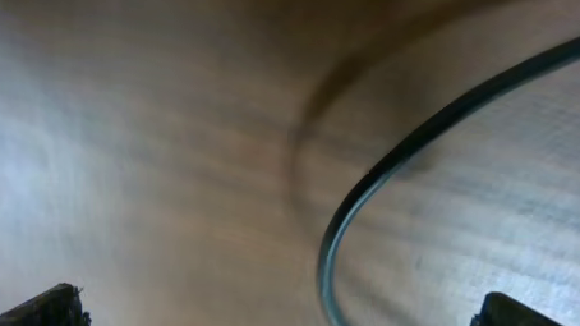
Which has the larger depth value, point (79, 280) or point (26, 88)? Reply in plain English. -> Point (79, 280), it's more distant.
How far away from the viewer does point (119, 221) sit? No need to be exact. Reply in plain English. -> Close to 15 cm.
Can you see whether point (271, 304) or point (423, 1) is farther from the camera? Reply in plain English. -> Point (271, 304) is more distant.
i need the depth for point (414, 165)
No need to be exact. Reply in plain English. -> Somewhere near 12 cm.
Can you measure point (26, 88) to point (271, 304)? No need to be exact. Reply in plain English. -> Straight line: 11 cm.
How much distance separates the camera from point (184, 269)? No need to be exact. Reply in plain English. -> Approximately 15 cm.
